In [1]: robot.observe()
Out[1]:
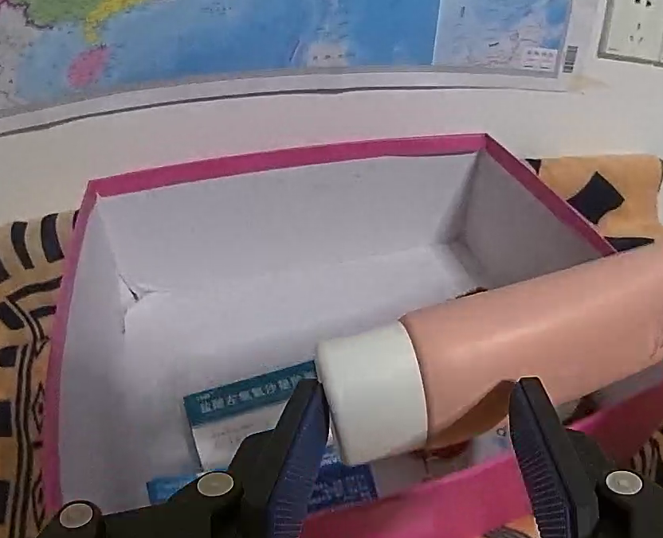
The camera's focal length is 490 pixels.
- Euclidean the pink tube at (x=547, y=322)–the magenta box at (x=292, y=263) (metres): 0.279
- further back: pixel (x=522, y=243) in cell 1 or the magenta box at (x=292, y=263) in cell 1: magenta box at (x=292, y=263) in cell 1
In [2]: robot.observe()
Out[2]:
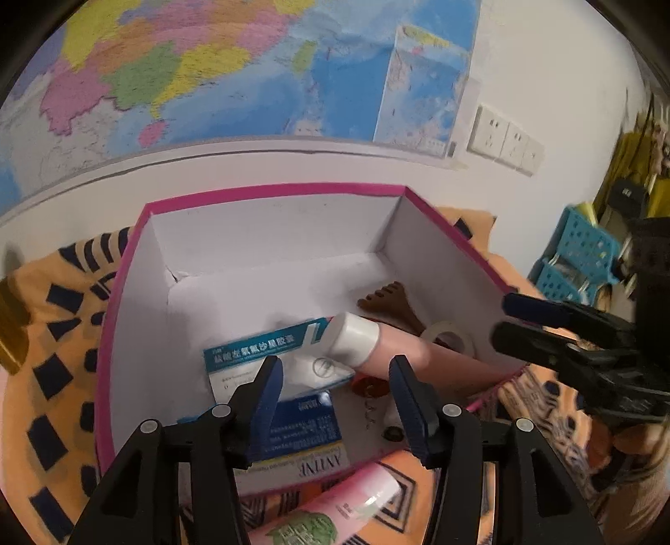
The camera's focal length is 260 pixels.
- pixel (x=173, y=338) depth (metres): 0.214
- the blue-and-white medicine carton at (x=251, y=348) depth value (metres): 0.205
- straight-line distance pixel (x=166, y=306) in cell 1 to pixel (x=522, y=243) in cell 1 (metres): 0.265
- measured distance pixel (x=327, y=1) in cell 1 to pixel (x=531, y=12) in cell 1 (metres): 0.181
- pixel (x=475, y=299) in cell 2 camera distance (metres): 0.224
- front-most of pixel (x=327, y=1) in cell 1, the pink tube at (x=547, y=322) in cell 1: pink tube at (x=547, y=322) in cell 1
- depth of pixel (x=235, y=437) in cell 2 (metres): 0.069
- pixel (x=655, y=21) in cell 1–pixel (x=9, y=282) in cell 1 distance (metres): 0.644
